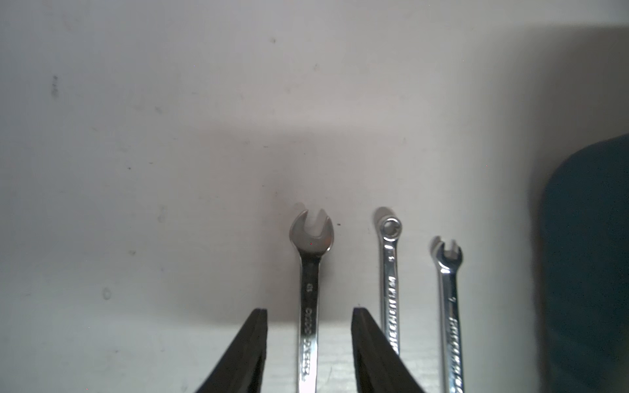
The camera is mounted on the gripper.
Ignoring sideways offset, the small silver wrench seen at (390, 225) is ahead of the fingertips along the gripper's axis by 3.8 cm.
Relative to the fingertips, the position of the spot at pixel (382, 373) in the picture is lower.
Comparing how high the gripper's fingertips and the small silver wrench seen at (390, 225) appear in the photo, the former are lower.
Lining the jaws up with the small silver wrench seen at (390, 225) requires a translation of 4.3 cm to the right and 1.8 cm up.
